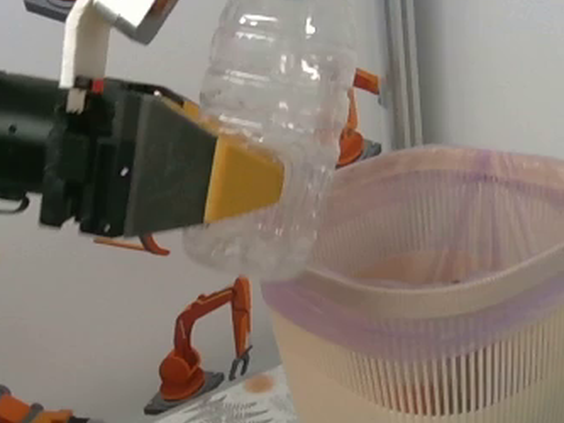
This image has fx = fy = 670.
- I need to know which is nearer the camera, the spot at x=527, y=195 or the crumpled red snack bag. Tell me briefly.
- I don't see a crumpled red snack bag.
